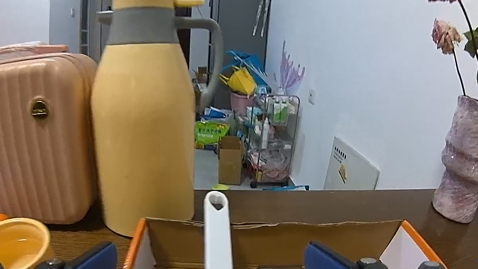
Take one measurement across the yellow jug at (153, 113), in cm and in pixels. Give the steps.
Physical span ≈ 13.3 cm
Edge pixels: (91, 109), (195, 116)
Span in the image = √((195 − 91)² + (116 − 109)²) = 104 px
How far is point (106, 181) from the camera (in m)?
0.366
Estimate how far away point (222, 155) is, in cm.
209.5
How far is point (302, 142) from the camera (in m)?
1.889
